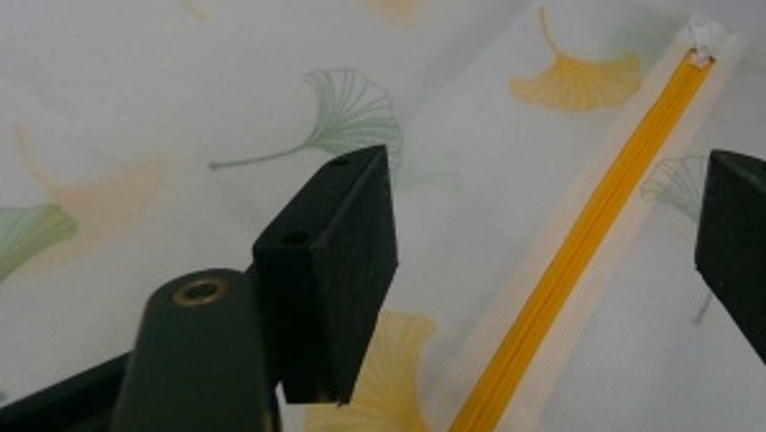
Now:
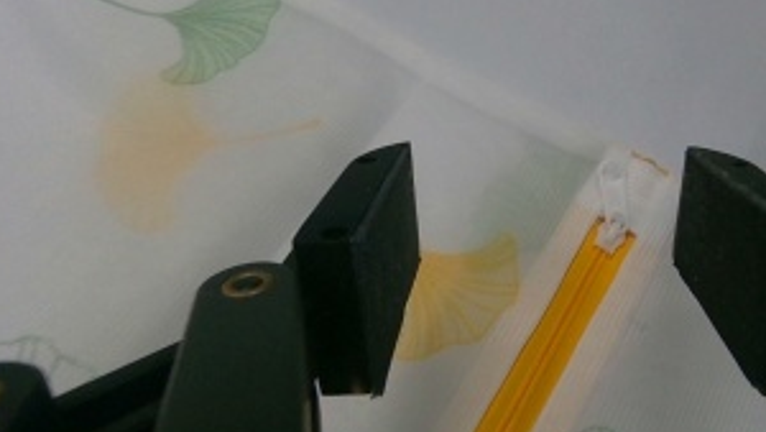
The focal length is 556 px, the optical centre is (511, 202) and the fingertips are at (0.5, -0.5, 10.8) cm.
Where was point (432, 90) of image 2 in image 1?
out of view
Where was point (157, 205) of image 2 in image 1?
[405, 16]
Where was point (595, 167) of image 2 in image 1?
[687, 22]
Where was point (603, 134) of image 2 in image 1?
[689, 9]
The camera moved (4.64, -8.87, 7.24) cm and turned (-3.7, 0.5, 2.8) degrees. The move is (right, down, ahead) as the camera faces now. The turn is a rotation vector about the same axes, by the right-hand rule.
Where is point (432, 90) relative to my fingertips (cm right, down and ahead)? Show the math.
Same point in image 1: out of view, so can't triangulate
Depth: about 17.8 cm
Right of the camera = (x - centre x) * depth / focal length = (432 - 511) * 17.8 / 556 = -2.5 cm
Down from the camera = (y - centre y) * depth / focal length = (90 - 202) * 17.8 / 556 = -3.6 cm
From the fingertips = (right, down, depth) - fingertips = (-2.5, -3.6, 17.8) - (0.5, -0.5, 10.8) = (-3.0, -3.1, 7.0) cm
Would the fingertips close on that exact spot? no
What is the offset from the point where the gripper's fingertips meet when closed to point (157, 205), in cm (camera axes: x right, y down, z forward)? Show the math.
Same point in image 1: (405, 16)
Lens distortion: small
Without the rotation = (405, 16) rotated by (3.7, -0.5, -2.8) degrees = (387, -20)
Shift in x = 387 - 157 = 230 px
Pixels from centre = 387 - 511 = -124 px
Depth = (focal length * move right - pixels from centre * move ahead) / shift = (556 * 4.64 - (-124) * 7.24) / 230 = (2579.84 - (-897.76)) / 230 = 3477.6 / 230 = 15.1 cm
Right of the camera = (x - centre x) * depth / focal length = (157 - 511) * 15.1 / 556 = -9.6 cm
Down from the camera = (y - centre y) * depth / focal length = (205 - 202) * 15.1 / 556 = 0.1 cm
From the fingertips = (right, down, depth) - fingertips = (-9.6, 0.1, 15.1) - (0.5, -0.5, 10.8) = (-10.1, 0.6, 4.3) cm
Would the fingertips close on that exact spot? no
